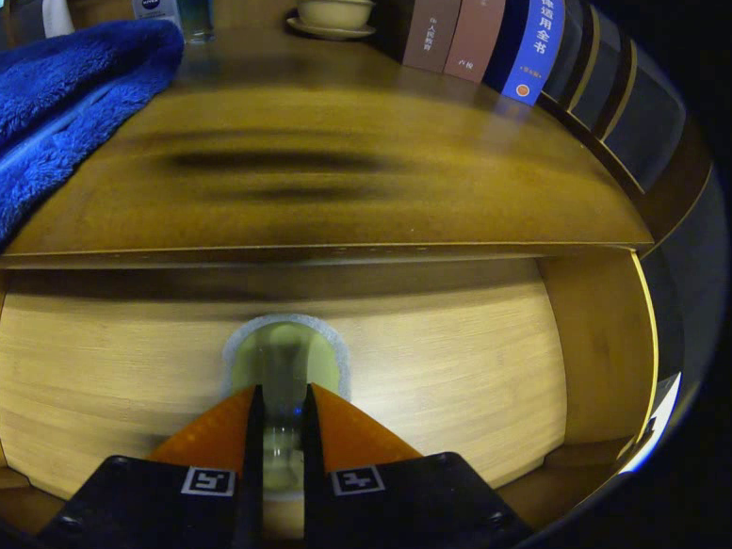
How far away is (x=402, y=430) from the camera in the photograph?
0.581 feet

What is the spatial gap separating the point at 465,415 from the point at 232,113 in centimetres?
24.9

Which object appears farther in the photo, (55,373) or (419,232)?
(55,373)

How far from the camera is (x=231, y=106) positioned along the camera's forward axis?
11.1 centimetres

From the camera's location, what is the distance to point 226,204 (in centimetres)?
8.3

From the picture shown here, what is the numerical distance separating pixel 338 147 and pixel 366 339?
0.450ft

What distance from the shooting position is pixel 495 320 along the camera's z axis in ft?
0.748

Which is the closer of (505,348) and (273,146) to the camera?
(273,146)

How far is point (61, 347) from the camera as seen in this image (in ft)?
0.435

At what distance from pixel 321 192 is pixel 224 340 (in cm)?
13.5

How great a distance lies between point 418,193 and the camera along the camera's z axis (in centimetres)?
10.2

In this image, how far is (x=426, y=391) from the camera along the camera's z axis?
19.2 centimetres

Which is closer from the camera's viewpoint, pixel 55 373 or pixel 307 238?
pixel 307 238

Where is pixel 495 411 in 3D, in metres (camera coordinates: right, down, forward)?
(0.105, 0.116, 0.196)

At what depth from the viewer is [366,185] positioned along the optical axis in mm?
99

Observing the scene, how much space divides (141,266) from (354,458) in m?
0.096

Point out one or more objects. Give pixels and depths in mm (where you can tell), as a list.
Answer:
- lidded cup (333, 8)
- folded blue towel (23, 137)
- countertop (316, 187): 94 mm
- round cutout (285, 353)

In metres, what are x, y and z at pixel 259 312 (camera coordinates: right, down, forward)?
(-0.067, 0.028, 0.188)
